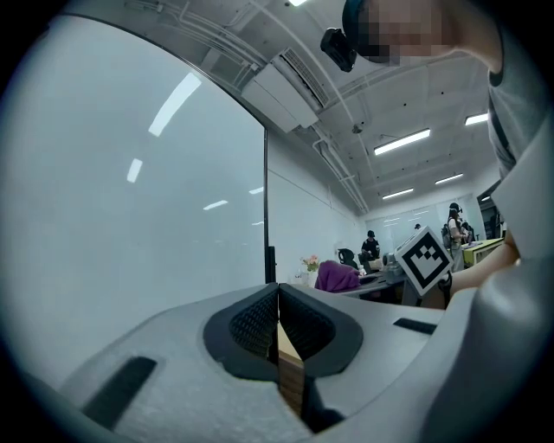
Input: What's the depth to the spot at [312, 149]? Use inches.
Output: 105.9 in
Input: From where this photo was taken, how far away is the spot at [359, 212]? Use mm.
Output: 4859 mm
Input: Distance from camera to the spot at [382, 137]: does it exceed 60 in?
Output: yep
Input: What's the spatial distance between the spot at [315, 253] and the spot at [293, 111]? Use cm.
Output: 203.6 cm
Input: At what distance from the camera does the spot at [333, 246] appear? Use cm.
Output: 249.7 cm
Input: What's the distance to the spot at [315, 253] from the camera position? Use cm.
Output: 193.1 cm
